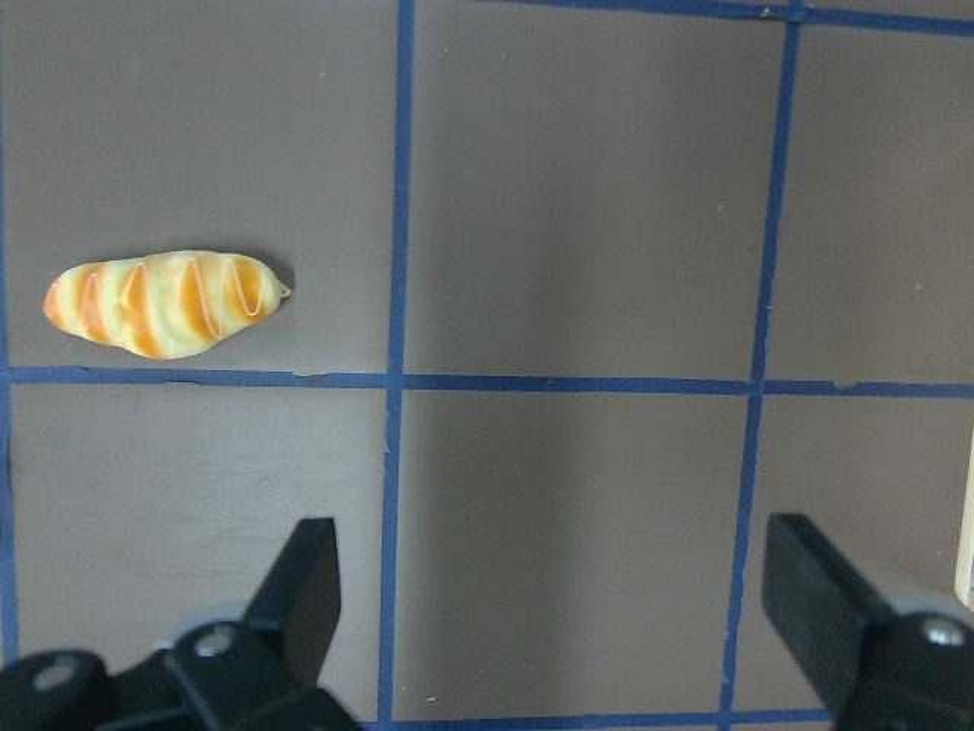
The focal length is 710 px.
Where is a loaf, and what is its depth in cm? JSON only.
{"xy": [165, 303], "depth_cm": 40.1}
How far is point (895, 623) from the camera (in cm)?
10.6
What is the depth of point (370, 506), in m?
0.468
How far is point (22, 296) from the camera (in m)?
0.432
